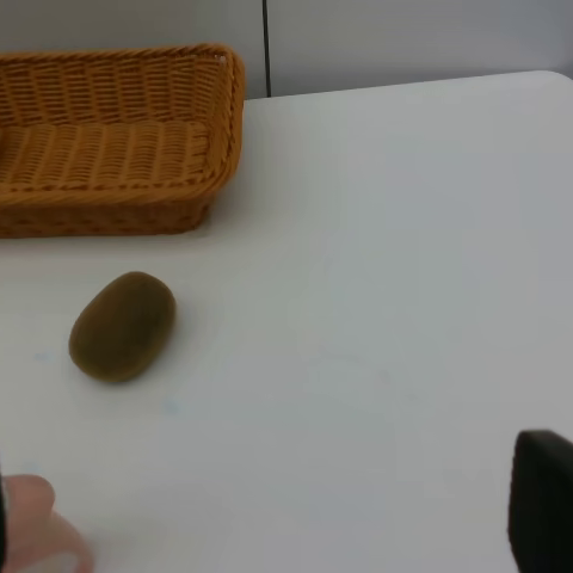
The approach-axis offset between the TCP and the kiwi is 31cm.
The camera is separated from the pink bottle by 34cm.
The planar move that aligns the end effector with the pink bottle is 9cm to the left and 16cm down.
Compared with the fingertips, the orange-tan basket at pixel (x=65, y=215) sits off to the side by 12cm to the left.
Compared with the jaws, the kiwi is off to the left.
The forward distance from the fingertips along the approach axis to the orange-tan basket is 42cm.
